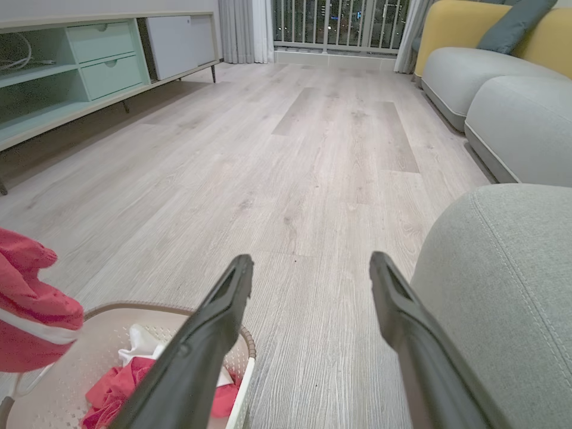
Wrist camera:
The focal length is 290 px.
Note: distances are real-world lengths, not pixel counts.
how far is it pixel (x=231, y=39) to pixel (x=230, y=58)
0.7 feet
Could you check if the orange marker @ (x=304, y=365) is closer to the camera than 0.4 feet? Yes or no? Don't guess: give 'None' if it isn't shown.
None
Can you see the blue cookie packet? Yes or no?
no
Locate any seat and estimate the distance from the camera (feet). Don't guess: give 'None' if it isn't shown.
(x=553, y=310), 0.8 feet
